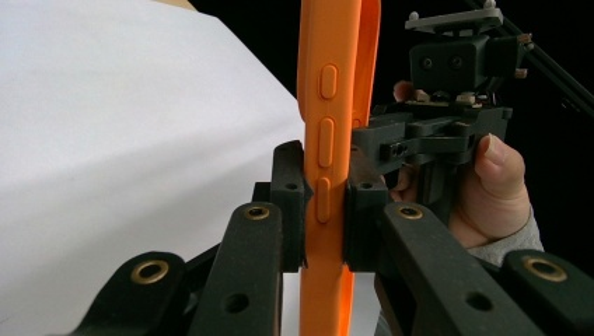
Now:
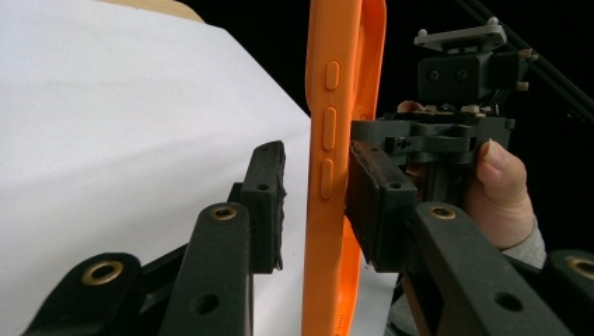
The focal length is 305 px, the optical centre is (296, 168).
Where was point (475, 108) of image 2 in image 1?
[471, 98]
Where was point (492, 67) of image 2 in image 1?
[489, 54]
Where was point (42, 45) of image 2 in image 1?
[23, 32]
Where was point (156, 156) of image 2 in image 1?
[146, 147]
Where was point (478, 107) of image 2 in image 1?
[474, 96]
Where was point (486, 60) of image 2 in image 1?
[483, 47]
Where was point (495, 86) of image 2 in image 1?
[491, 73]
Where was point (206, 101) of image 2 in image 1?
[198, 91]
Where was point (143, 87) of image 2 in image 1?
[132, 77]
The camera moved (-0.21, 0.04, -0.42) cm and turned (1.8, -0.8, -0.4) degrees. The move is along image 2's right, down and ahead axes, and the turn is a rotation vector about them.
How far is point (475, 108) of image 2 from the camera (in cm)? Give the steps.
Same point in image 1: (471, 98)
Lens distortion: small
Corrected for the turn = (471, 98) rotated by (-1.8, 0.8, 0.4) degrees = (476, 109)
Disparity in x = 476 - 475 = 1 px, too small to triangulate
Depth by eye ≈ 19.7 cm
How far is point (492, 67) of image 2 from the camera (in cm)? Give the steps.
Same point in image 1: (489, 54)
Lens distortion: small
Corrected for the turn = (489, 54) rotated by (-1.8, 0.8, 0.4) degrees = (494, 65)
Disparity in x = 494 - 492 = 2 px, too small to triangulate
Depth by eye ≈ 19.4 cm
